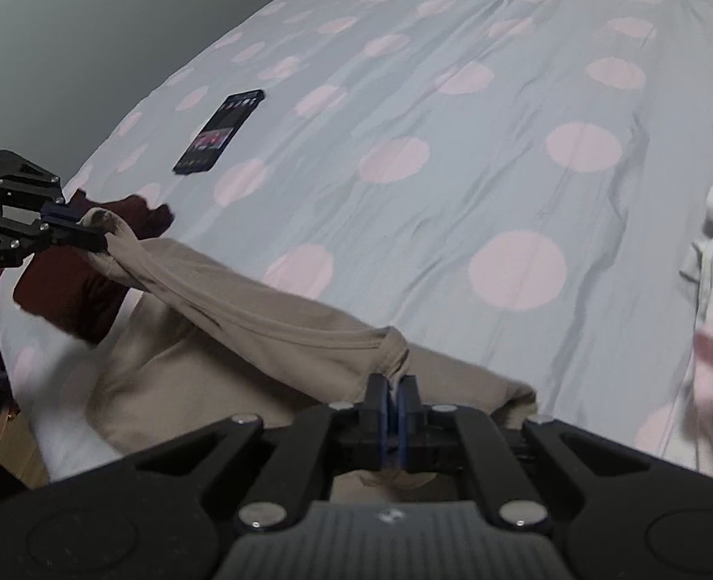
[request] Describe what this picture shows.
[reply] Two black grippers hold a tan piece of clothing over a pale bedspread with pink dots, with a dark red cloth item and a phone lying nearby.
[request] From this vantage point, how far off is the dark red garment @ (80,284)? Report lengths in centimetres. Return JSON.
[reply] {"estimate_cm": 44.0}
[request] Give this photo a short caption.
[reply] Grippers handling a tan garment
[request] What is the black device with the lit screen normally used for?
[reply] It looks like a smartphone, which is used for calls, messages and apps.
